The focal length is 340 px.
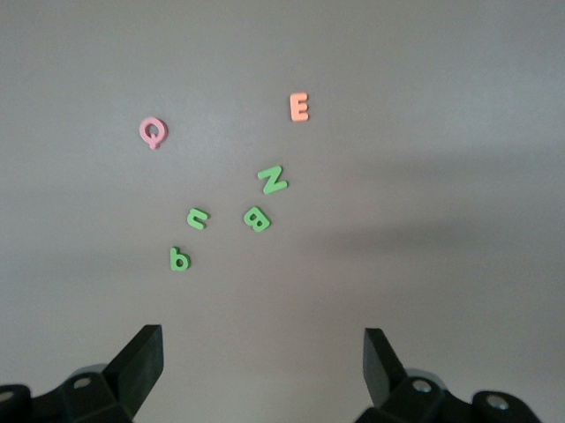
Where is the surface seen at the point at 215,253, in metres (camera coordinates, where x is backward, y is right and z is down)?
(-0.468, -0.095, 0.052)

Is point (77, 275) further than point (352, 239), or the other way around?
point (77, 275)

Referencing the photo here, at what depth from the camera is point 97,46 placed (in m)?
0.426

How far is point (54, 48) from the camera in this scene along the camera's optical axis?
0.430m

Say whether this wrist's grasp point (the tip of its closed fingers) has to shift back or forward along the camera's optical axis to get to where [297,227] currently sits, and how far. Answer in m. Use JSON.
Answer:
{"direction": "forward", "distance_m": 0.290}

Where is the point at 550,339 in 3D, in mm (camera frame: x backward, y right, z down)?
(-462, 361, 170)

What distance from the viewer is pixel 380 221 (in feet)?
1.464

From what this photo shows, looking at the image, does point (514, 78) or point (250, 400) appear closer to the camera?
point (514, 78)

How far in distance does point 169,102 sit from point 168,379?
399 millimetres

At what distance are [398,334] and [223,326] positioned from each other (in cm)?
24.6

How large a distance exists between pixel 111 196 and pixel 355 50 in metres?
0.368

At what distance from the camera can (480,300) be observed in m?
0.458

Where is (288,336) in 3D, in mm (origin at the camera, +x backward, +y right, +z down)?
(-485, 4, 172)

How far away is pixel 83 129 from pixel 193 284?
253 mm

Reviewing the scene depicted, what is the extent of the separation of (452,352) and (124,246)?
481 millimetres

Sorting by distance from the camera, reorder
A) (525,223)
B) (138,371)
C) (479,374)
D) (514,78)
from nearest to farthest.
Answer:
(138,371) → (514,78) → (525,223) → (479,374)

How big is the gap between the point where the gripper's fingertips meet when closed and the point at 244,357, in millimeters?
364

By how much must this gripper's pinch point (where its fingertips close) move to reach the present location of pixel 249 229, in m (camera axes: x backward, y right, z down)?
(-0.295, -0.038, -0.043)

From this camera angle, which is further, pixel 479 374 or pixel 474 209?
pixel 479 374

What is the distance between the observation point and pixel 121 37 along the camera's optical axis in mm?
423

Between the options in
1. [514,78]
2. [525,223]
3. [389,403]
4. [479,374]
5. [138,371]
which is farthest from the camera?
[479,374]

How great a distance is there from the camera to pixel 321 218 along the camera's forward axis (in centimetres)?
45.0

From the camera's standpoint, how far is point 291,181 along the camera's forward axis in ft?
1.456

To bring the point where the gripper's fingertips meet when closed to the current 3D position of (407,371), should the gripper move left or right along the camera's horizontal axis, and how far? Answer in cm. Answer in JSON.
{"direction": "right", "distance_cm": 5.4}

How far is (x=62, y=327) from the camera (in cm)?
50.4

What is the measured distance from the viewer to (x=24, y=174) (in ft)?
1.520

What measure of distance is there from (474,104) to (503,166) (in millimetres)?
86
